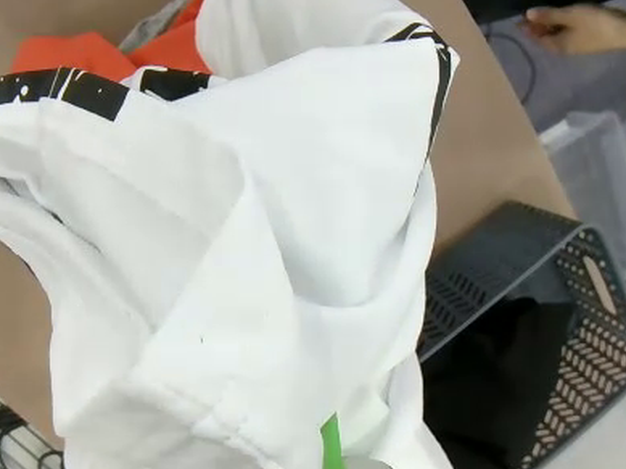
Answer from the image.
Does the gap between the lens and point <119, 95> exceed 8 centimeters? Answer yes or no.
Yes
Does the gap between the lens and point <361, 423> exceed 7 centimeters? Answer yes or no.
Yes
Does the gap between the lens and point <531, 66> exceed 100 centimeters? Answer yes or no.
Yes
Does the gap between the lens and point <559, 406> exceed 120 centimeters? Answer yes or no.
No
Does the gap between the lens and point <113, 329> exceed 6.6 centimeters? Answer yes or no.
Yes
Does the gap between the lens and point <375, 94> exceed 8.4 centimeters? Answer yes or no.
Yes
